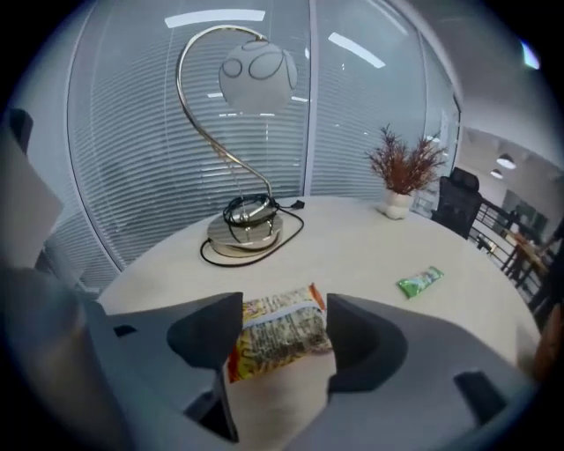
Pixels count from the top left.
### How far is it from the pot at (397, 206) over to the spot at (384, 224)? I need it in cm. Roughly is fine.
8 centimeters

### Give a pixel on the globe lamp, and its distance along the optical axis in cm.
(252, 225), 25 centimeters

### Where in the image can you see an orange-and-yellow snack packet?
(279, 337)

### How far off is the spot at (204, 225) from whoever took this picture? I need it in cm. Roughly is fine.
30 centimeters

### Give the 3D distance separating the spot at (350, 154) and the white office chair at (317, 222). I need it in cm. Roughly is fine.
I can't spot any white office chair.

